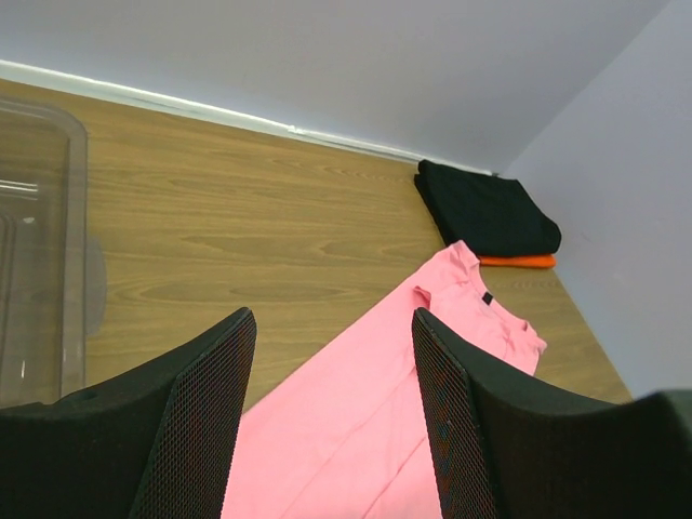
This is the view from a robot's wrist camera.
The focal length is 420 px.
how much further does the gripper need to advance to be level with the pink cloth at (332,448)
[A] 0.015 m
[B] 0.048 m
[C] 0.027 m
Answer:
[B] 0.048 m
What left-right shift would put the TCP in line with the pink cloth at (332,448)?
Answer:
0.012 m to the left
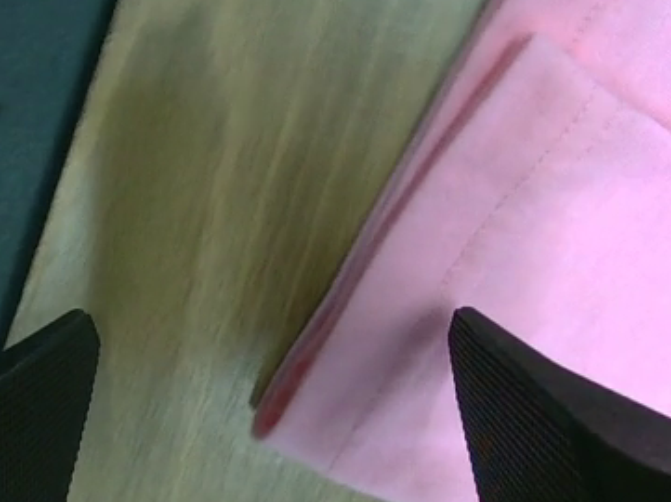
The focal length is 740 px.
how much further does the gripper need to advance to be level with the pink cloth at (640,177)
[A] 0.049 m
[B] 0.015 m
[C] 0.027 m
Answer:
[C] 0.027 m
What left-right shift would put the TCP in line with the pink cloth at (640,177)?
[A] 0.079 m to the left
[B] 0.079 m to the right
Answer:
[B] 0.079 m to the right
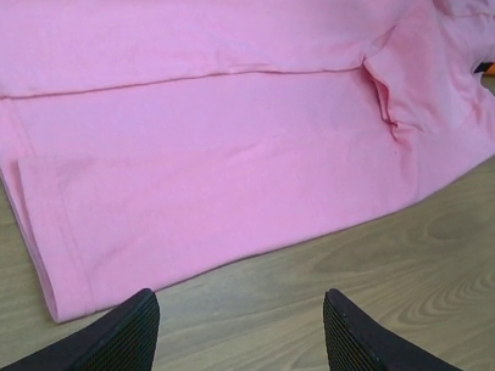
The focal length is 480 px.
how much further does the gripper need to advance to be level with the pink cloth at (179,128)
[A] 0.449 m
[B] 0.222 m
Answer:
[B] 0.222 m
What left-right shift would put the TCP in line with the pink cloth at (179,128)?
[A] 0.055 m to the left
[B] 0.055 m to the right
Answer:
[A] 0.055 m to the left
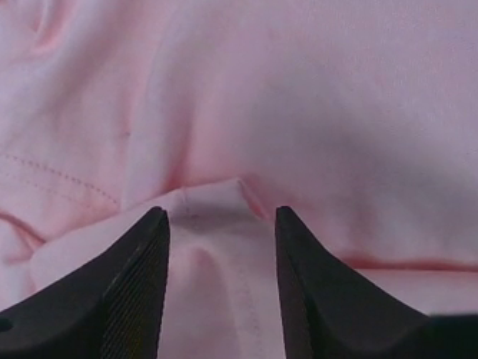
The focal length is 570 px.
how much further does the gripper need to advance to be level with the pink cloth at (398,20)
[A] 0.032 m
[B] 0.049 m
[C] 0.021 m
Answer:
[C] 0.021 m
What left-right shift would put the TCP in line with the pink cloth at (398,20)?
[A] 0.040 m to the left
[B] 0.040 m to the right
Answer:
[B] 0.040 m to the right
